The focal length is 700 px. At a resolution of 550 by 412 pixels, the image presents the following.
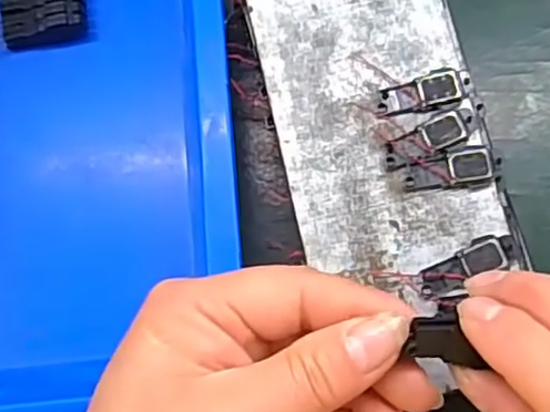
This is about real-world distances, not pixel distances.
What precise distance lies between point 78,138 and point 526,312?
0.748ft

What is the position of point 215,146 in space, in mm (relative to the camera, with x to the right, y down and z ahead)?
(-24, -24, 289)

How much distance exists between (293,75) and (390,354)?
0.133m

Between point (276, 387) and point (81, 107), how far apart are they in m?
0.202

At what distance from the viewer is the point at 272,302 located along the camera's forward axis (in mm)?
204

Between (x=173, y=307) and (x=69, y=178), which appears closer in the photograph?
(x=173, y=307)

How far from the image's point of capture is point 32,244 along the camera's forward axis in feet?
1.082

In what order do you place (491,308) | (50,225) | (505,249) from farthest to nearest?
(50,225)
(505,249)
(491,308)

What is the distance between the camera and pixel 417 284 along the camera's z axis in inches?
10.49

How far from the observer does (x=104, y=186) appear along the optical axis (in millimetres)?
334

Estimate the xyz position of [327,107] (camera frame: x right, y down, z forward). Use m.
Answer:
(0.022, -0.040, 0.284)

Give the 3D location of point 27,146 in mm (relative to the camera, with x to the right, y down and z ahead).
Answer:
(-115, -28, 337)

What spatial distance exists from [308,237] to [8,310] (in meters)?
0.144

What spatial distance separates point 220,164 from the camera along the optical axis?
0.944 feet

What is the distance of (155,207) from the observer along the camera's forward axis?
0.330 meters

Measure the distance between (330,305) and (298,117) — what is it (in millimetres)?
102

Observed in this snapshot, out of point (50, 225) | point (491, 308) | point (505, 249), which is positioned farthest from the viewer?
point (50, 225)

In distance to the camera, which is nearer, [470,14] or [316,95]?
[316,95]

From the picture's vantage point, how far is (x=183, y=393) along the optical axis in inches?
7.51

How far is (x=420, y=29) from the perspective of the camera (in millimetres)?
286

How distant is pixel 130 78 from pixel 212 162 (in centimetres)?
8.6

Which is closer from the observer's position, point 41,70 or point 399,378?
point 399,378

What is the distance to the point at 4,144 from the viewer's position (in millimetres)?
337
